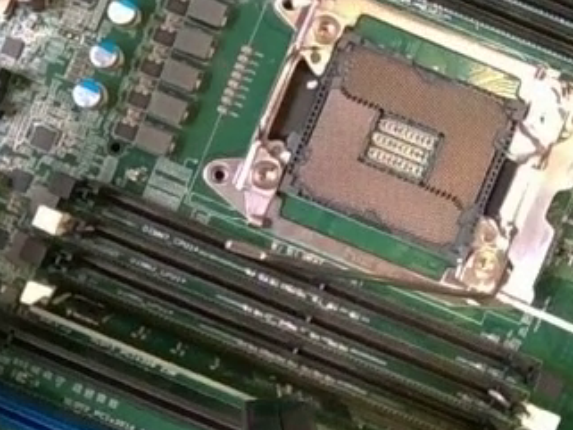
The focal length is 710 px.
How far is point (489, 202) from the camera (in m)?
0.211
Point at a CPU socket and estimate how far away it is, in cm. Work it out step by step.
Position in the image: (407, 138)
Endpoints: (312, 111), (494, 184)
Span in pixels = sqrt((494 - 312)^2 + (184 - 111)^2) = 196 px
Real span ≈ 5.8 cm
Depth = focal length * real span / span in pixels = 710 * 5.8 / 196 = 21.0 cm
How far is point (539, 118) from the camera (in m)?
0.206
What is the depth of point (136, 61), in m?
0.213
